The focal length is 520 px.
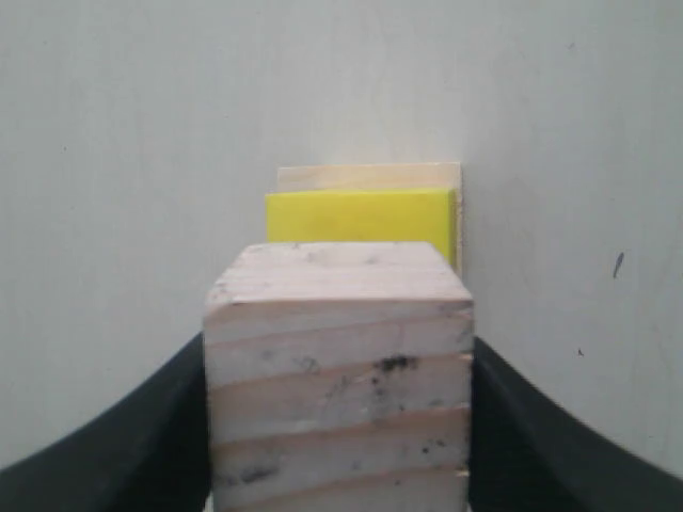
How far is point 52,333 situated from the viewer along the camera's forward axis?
1.197 feet

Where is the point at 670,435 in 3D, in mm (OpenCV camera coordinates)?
(175, 108, 280)

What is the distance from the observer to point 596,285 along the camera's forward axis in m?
0.282

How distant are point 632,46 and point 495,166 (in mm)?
88

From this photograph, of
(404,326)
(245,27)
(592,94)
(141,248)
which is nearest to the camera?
(404,326)

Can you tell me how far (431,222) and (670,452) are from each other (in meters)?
0.224

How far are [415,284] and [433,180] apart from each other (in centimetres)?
12.8

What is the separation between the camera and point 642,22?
10.48 inches

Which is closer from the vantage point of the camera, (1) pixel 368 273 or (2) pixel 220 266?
(1) pixel 368 273

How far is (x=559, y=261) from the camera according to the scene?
285 mm

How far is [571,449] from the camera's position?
2.84 inches

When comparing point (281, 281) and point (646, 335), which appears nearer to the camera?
point (281, 281)

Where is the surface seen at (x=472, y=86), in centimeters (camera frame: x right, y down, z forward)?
(7.2, -7.9, 28.7)

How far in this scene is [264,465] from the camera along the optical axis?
68mm

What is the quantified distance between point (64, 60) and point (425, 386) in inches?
13.62

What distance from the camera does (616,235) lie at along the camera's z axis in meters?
0.277

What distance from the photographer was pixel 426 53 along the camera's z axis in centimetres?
29.1

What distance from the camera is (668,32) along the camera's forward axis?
0.865ft

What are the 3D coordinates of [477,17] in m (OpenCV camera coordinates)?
(0.074, -0.115, 0.283)

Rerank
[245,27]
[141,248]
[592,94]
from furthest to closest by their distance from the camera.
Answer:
1. [141,248]
2. [245,27]
3. [592,94]

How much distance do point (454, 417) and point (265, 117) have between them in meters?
0.253
